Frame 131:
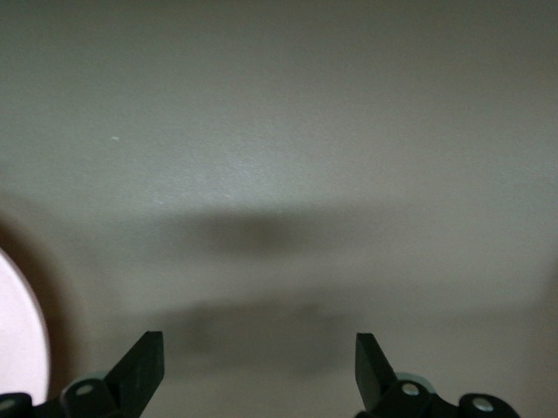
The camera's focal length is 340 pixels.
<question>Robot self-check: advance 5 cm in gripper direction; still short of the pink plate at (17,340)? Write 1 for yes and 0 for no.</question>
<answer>0</answer>
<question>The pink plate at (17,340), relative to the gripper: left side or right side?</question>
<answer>left</answer>
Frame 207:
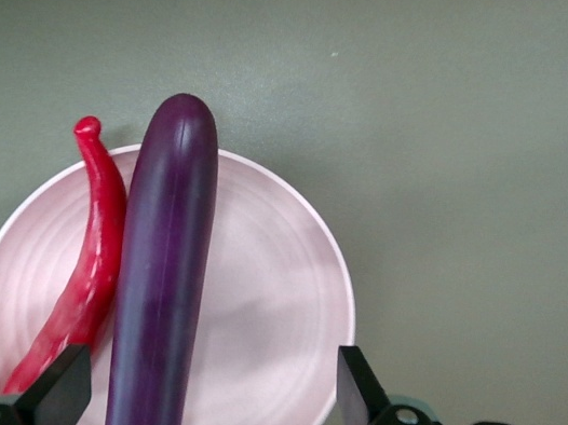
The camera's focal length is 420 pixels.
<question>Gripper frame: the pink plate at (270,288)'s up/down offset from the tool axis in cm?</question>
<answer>up 0.2 cm</answer>
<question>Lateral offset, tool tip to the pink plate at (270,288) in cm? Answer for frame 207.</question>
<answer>right 2.7 cm</answer>
